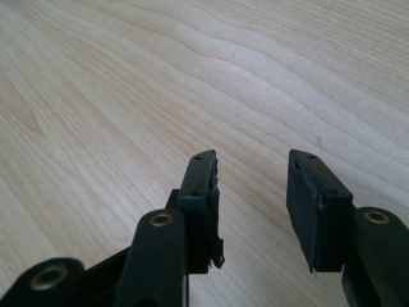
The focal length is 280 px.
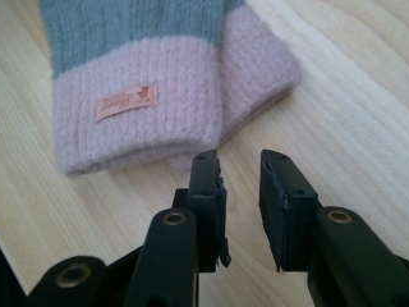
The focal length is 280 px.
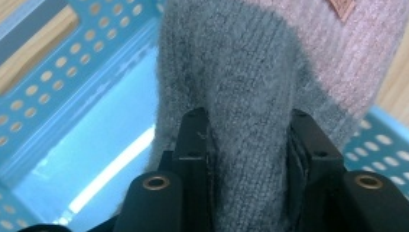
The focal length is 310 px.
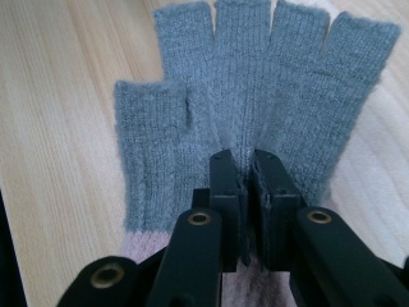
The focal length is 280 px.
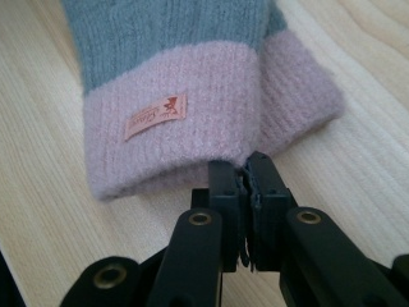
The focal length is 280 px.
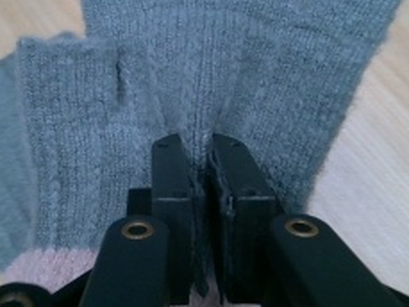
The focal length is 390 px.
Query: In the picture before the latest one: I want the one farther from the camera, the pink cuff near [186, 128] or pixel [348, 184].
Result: pixel [348, 184]
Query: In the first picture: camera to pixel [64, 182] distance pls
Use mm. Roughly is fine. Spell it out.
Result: one hundred eighty-one millimetres
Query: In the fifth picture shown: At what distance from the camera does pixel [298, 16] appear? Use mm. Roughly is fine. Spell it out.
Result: one hundred fifty-one millimetres
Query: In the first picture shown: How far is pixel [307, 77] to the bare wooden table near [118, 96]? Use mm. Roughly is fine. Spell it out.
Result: one hundred twenty millimetres
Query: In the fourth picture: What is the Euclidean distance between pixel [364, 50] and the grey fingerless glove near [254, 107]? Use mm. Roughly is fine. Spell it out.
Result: forty-seven millimetres
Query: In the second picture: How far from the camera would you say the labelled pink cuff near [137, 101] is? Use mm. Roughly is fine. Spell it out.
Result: one hundred twenty-four millimetres
